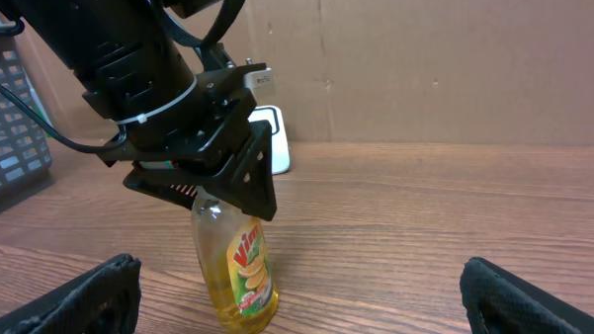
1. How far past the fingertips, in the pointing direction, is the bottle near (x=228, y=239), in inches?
4.7 in
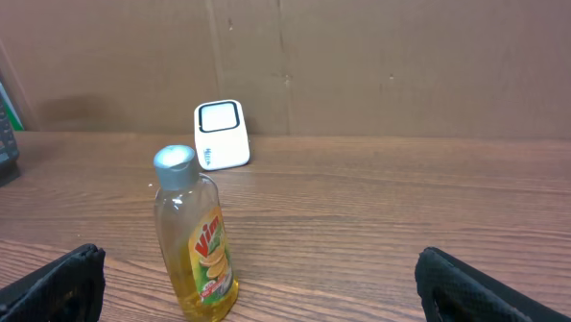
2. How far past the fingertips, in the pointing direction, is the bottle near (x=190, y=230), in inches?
4.7 in
